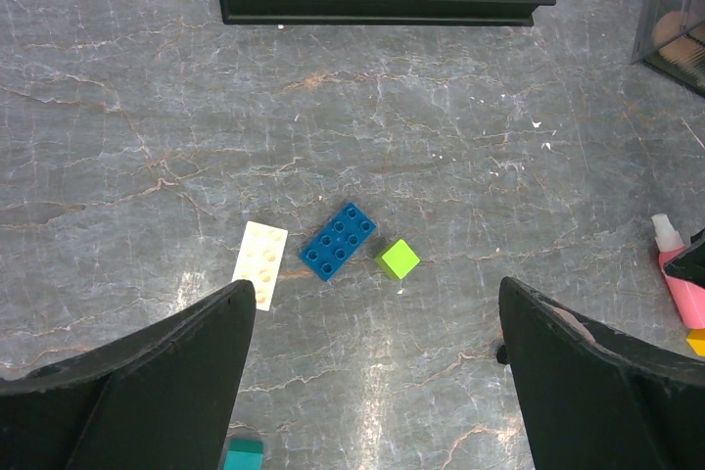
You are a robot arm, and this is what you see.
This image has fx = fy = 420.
To grasp the teal block near (243, 449), the jaws have to slide left.
The forward offset of the green cube near (399, 259) from the gripper's fingertips along the tool axis is one hundred twenty-six millimetres.
The approach-axis offset between the TCP and the blue block near (326, 254) is one hundred twenty-nine millimetres.
The blue block near (326, 254) is positioned to the gripper's left.
I need to move sideways to line up with the green cube near (399, 259), and the move is eighteen millimetres right.
